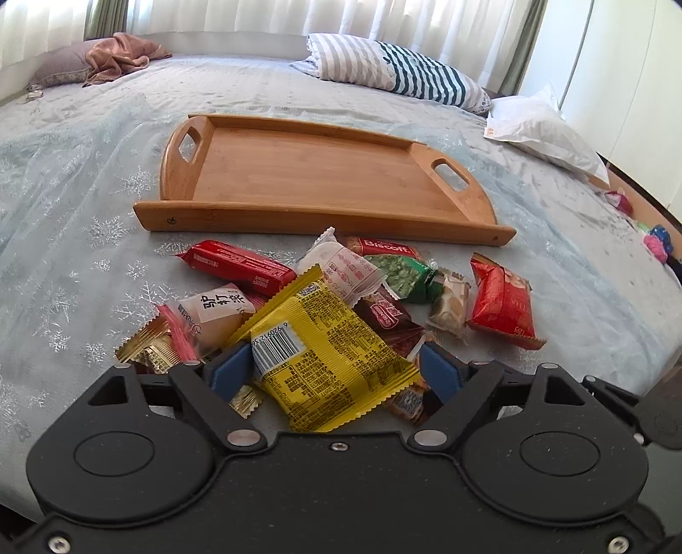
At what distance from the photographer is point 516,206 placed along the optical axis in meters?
0.45

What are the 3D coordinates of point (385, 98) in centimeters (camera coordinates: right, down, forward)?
(15.7, -58.3, 97.3)

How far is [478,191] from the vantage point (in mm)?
362

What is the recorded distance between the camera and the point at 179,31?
1.14 meters

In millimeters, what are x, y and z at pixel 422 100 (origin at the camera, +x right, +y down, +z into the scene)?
(339, -685, 1143)

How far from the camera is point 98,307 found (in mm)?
156

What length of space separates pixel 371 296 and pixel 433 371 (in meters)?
0.08

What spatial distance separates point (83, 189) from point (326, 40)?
4.041 ft

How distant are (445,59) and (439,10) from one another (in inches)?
12.31

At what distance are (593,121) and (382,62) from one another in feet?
3.30

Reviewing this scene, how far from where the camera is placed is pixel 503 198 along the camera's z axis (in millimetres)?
441

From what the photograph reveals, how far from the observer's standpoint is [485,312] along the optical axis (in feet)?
0.67

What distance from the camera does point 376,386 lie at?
0.14 meters

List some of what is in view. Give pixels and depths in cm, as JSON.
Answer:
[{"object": "yellow snack packet", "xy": [324, 349], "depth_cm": 14.2}, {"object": "bedspread", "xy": [85, 191], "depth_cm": 22.7}]

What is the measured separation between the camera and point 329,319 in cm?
15.1

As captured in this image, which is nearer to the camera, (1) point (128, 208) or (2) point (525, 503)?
(2) point (525, 503)

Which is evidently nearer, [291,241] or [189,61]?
[291,241]

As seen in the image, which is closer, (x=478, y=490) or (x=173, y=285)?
(x=478, y=490)
